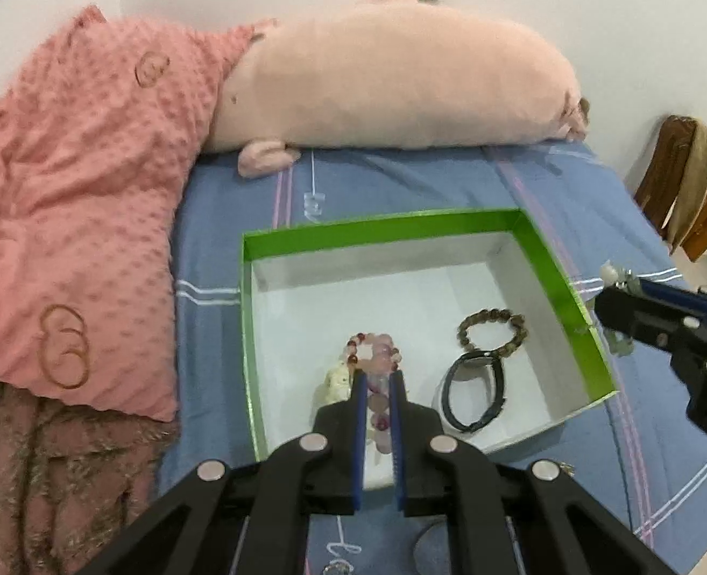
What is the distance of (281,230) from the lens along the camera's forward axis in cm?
26.3

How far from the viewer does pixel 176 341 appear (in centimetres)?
27.1

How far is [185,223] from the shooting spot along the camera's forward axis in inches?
13.91

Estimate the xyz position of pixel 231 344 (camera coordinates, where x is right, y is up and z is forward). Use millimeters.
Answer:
(-111, -51, 284)

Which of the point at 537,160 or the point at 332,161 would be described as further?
the point at 537,160

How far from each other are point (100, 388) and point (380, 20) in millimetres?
522

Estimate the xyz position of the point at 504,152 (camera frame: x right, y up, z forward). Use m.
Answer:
(0.254, 0.234, 0.490)

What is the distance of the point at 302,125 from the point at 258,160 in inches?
2.87

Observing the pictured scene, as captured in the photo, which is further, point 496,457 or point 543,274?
point 543,274

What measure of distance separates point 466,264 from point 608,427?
24.2cm

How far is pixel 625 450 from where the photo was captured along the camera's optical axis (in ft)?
0.745

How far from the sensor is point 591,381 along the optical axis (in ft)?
0.737

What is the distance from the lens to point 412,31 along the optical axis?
1.145 ft

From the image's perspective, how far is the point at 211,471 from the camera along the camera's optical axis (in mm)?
64

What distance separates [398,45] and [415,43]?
0.080 feet

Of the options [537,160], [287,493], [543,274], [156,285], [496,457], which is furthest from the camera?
[537,160]

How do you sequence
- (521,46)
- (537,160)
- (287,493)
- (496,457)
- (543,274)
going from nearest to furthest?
(287,493) → (496,457) → (543,274) → (521,46) → (537,160)

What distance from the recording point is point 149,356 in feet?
0.723

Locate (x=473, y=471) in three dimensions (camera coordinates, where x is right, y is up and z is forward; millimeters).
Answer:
(26, -41, 62)

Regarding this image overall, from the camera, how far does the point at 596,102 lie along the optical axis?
0.634 meters

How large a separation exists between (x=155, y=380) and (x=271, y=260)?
145 mm

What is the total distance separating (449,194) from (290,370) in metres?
0.296
